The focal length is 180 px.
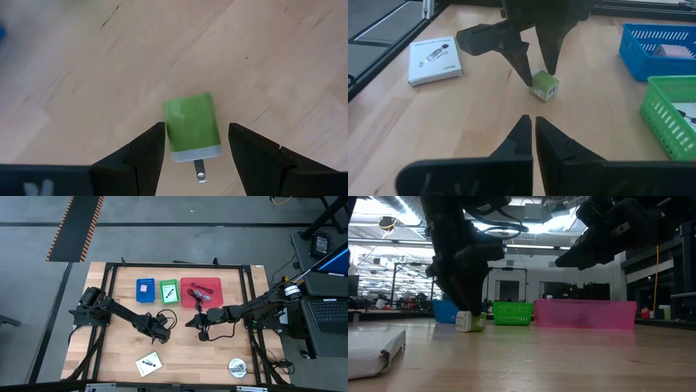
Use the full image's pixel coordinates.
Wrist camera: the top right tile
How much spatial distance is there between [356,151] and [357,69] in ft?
0.570

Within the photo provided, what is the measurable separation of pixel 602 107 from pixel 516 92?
0.134 meters

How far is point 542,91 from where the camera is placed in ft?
0.846

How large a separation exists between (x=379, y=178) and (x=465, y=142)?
9.5cm

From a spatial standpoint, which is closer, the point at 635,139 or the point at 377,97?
the point at 635,139

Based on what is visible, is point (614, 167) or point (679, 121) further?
point (679, 121)

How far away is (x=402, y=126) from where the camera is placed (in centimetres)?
23.6

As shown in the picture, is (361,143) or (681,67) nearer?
(361,143)

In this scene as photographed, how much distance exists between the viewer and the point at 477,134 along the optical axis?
0.231 metres

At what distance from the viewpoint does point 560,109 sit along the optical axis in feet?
0.867

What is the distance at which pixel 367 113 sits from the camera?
0.249m

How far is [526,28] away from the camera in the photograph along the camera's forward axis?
0.682ft

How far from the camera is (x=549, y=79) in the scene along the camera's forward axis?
10.29 inches

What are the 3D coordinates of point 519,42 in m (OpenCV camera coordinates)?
(-0.003, -0.063, 0.204)

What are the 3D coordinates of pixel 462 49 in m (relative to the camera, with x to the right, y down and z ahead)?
(-0.067, -0.054, 0.200)

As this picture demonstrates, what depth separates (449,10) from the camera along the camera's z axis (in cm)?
49.3
